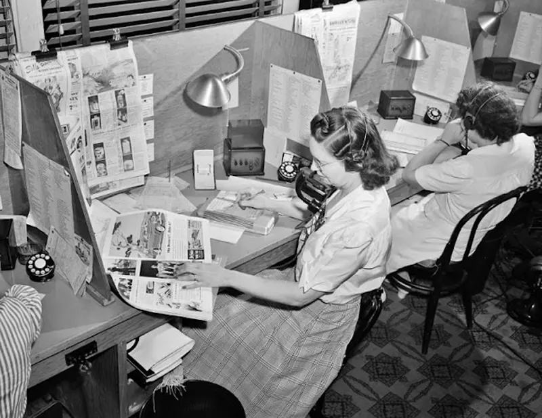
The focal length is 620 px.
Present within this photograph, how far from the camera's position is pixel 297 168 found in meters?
2.55

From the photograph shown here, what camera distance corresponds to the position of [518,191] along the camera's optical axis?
2.24 metres

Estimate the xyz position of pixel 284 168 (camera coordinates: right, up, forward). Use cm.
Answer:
(5, 17, 254)

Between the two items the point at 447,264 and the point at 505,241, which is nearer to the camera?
the point at 447,264

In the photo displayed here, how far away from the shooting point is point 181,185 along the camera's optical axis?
94.9 inches

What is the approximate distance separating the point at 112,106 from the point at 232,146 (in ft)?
1.81

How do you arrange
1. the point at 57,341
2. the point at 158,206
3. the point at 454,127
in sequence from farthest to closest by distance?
1. the point at 454,127
2. the point at 158,206
3. the point at 57,341

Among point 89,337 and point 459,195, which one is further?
point 459,195

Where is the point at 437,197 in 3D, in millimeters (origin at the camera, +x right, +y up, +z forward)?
(687, 49, 2559)

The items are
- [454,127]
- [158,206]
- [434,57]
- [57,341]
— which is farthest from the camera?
[434,57]

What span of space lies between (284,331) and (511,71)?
2.57 m

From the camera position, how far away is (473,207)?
2459 mm

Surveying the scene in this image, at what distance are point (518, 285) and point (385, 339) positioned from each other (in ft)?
2.94

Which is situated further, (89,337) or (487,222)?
(487,222)

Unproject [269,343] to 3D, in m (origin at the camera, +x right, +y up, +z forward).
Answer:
(0.00, -0.43, 1.99)

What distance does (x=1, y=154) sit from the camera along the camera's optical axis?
1938 millimetres

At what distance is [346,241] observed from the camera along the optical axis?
5.84ft

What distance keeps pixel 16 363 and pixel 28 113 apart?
688mm

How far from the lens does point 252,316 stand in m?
2.06

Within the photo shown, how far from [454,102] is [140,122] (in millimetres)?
1772

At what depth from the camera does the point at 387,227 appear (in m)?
1.88

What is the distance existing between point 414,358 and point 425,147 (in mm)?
955
